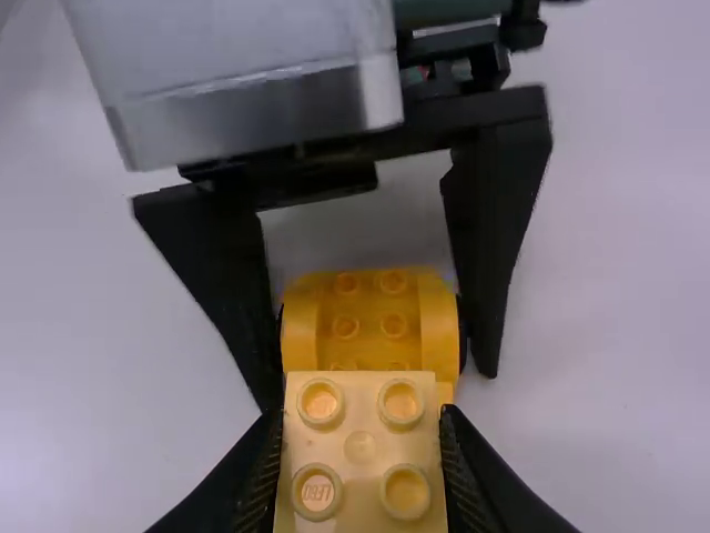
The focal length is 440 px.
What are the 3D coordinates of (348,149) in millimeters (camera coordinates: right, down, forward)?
(-2, -33, 119)

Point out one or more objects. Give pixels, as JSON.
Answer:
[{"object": "silvery-grey block", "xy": [256, 83]}]

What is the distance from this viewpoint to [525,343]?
0.160 meters

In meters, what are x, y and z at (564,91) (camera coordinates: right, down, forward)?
(0.109, -0.094, 0.227)

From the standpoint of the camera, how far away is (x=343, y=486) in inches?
3.17

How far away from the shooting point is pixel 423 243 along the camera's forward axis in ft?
0.613

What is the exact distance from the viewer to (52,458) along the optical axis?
155 mm

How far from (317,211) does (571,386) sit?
126mm

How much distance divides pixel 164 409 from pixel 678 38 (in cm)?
31.8

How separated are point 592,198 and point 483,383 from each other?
0.100m

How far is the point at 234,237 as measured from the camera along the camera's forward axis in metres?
0.124

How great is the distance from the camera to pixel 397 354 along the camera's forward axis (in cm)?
13.6

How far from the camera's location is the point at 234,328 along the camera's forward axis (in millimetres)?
129

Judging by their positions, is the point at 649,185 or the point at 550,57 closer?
the point at 649,185

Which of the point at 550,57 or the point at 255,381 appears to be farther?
the point at 550,57

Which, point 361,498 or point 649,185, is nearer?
point 361,498

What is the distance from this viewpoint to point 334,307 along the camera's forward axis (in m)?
0.144

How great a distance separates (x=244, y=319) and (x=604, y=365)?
125 millimetres
